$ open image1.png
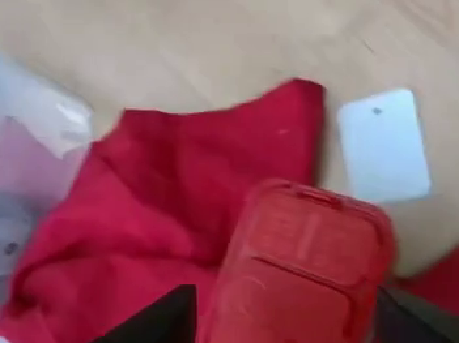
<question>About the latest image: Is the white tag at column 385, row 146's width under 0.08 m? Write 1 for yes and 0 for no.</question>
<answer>1</answer>
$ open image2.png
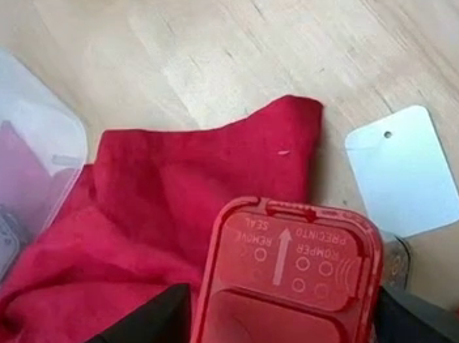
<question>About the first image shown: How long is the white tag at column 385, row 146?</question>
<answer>Approx. 0.051 m.</answer>
